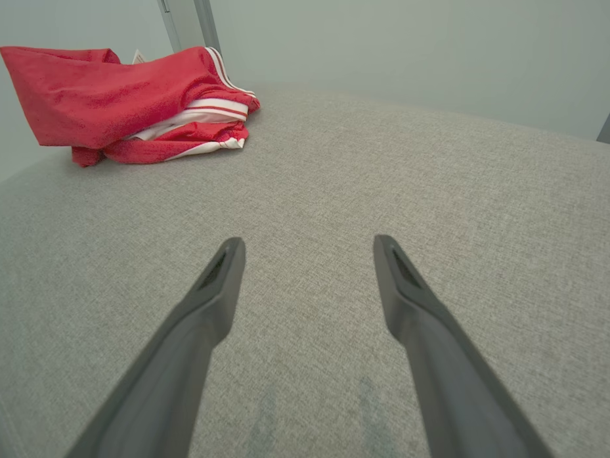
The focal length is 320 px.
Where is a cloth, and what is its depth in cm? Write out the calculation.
Position in the image: (157, 110)
Opposite edges: (21, 106), (258, 107)
Span in the image = sqrt((258 - 21)**2 + (107 - 106)**2) = 237 px
True span ~ 24.1 cm
Depth = focal length * true span / span in the image = 320 * 24.1 / 237 = 32.5 cm
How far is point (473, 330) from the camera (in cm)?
16.6
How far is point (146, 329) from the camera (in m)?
0.20
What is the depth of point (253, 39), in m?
0.88
